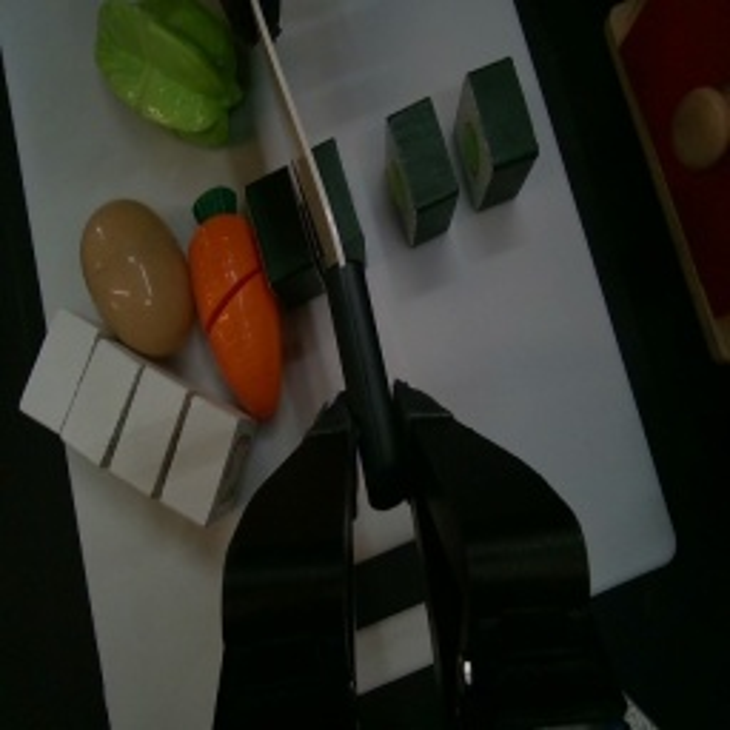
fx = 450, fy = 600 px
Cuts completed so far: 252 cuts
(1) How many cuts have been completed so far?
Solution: 252 cuts
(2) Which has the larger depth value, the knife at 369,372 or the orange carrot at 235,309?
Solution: orange carrot
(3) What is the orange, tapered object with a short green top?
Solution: A toy carrot
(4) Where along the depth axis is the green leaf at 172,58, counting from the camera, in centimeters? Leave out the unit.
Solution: 22.0
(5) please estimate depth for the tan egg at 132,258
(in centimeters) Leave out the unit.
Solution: 21.1
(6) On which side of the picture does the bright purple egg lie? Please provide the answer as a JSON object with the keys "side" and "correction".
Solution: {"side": "left", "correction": "The egg is tan, not bright purple."}
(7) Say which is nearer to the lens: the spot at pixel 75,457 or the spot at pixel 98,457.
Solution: spot at pixel 98,457
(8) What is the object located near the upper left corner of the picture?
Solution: A toy lettuce
